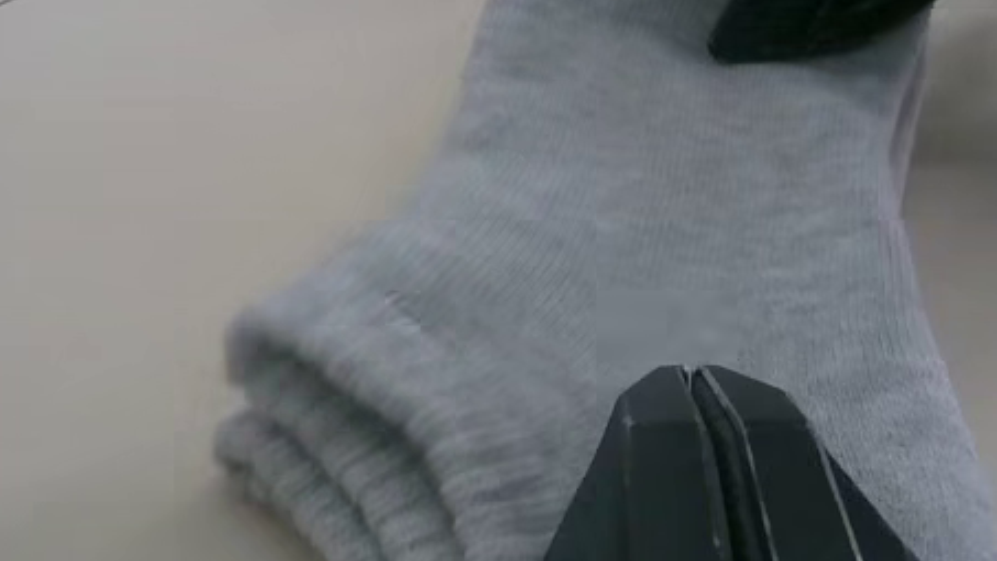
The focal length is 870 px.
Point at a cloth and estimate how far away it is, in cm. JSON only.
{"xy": [632, 203], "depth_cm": 13.2}
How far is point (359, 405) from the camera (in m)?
0.10
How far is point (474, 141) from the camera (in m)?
0.14
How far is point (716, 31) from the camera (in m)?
0.15
